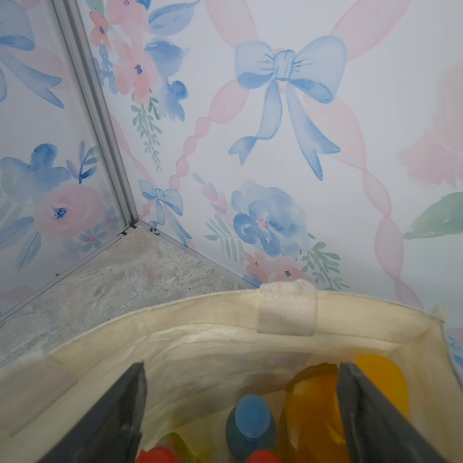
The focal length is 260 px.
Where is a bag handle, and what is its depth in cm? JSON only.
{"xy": [286, 299], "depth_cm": 17.4}
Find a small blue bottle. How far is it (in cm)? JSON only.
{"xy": [249, 427], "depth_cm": 23.2}
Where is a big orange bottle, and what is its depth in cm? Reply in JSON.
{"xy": [312, 440], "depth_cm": 21.1}
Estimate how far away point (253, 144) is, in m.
0.403
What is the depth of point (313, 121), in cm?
33.9
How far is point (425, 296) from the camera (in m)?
0.365
